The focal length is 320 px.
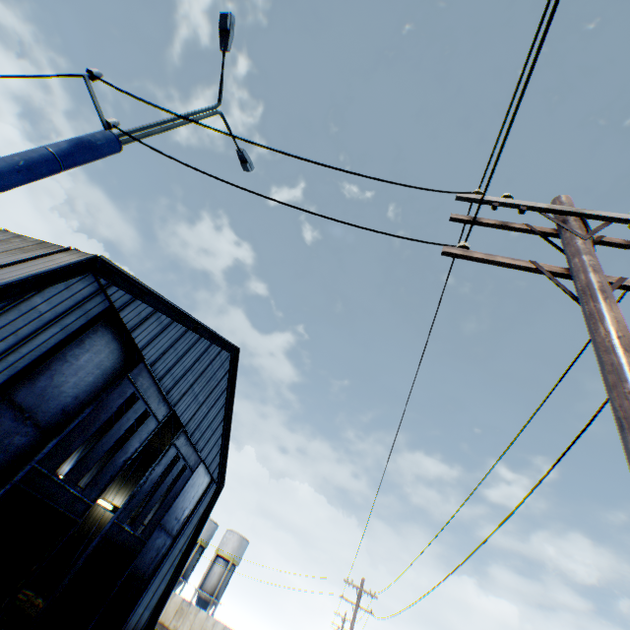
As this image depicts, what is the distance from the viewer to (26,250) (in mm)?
11836

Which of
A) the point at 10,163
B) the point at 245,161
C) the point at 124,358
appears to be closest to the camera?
the point at 10,163

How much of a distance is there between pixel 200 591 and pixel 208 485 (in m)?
31.0

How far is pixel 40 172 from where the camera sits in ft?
9.28

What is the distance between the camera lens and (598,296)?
94.5 inches

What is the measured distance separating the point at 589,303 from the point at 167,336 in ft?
57.6

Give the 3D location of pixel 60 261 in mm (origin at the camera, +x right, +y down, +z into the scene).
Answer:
(-9082, -1915, 11242)

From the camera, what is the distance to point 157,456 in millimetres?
28844

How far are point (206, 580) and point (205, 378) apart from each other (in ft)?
136

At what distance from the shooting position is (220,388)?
76.7 feet

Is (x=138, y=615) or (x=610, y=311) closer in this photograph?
(x=610, y=311)

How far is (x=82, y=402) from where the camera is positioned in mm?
13711

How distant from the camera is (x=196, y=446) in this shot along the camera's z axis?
22.3 m

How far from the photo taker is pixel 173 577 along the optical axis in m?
24.0

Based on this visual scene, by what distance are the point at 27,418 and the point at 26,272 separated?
18.5 feet

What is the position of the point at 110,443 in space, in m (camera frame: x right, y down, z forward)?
(-9.68, 6.09, 14.93)

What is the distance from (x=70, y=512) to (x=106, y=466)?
2051 mm

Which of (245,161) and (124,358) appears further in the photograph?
(124,358)

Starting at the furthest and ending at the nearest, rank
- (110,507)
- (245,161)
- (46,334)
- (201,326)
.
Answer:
(110,507), (201,326), (46,334), (245,161)

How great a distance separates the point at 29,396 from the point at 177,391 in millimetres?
7684

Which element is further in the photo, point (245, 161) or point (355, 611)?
point (355, 611)

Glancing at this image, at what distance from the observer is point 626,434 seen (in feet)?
5.48

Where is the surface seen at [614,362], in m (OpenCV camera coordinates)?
(1.87, 0.30, 1.96)
